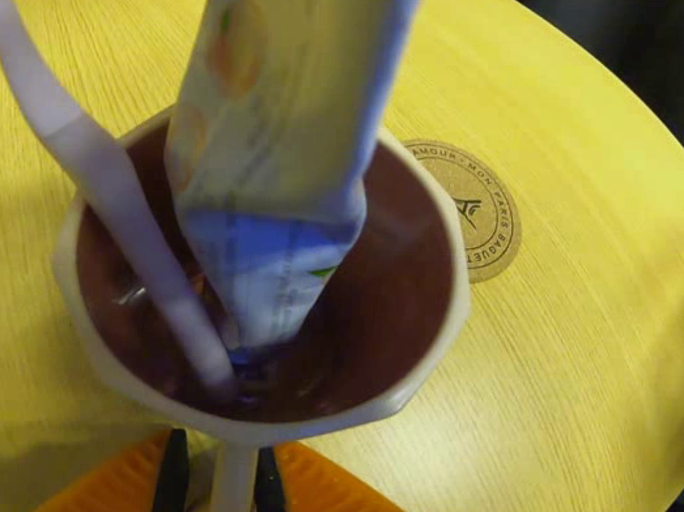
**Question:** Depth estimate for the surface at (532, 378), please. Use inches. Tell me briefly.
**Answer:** In camera coordinates, the surface at (532, 378) has a depth of 7.4 inches.

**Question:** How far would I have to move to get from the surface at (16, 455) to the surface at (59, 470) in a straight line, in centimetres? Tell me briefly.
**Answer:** As the crow flies, the surface at (16, 455) to the surface at (59, 470) is 2.0 centimetres.

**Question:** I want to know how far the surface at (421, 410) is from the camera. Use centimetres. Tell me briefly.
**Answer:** From the lens, the surface at (421, 410) is about 16.5 centimetres away.

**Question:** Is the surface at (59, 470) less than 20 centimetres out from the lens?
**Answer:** yes

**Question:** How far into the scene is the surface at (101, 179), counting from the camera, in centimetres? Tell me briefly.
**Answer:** Seen from the camera, the surface at (101, 179) lies at a depth of 5.4 centimetres.

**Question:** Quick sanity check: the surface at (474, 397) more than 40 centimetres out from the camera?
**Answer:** no

